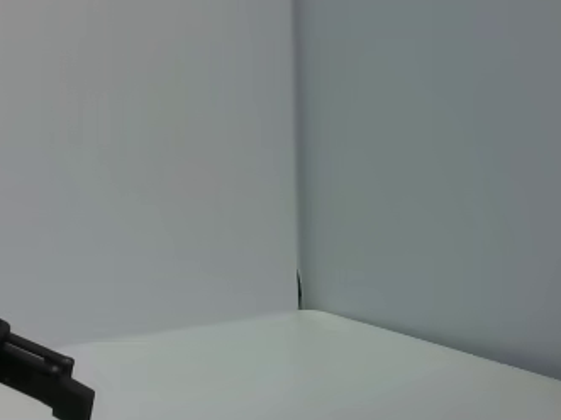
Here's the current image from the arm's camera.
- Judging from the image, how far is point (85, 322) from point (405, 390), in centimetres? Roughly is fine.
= 31
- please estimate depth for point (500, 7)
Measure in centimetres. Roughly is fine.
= 77
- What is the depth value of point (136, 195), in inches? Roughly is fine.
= 36
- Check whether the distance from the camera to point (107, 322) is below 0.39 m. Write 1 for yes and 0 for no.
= 0
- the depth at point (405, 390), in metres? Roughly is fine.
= 0.74
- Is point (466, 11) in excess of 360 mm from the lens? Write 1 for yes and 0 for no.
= 1
